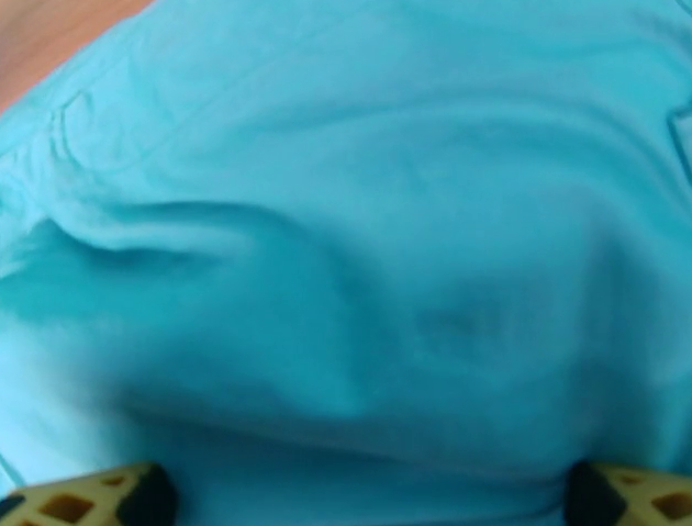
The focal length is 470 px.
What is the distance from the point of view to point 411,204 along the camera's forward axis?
0.098 metres

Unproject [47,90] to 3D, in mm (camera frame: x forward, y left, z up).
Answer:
(144, 121, 69)

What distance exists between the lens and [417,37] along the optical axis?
0.333ft

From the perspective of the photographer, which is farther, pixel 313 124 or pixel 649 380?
pixel 313 124

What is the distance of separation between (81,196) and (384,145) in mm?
96

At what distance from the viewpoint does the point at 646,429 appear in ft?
0.263

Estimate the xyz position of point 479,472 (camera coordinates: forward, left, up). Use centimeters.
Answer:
(9.2, -2.9, -4.6)

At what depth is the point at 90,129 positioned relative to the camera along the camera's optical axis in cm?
13.0

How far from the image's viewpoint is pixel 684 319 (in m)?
0.078

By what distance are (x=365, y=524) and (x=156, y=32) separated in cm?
15.6

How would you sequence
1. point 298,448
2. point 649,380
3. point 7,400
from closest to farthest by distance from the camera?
point 649,380, point 298,448, point 7,400

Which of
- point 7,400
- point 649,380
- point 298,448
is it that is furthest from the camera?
point 7,400

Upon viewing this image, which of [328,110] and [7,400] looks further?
[7,400]

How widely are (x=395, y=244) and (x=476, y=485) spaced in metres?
0.057

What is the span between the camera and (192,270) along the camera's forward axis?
11.0cm

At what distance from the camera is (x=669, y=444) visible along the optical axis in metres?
0.077

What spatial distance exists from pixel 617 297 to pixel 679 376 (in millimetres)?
23

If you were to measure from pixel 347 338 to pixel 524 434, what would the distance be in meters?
0.044

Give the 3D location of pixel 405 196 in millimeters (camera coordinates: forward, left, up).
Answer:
(99, -13, 14)

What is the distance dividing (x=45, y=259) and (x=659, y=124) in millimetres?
183

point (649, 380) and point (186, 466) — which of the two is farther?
point (186, 466)

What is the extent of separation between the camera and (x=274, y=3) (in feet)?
0.375

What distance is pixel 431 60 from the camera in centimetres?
10.0
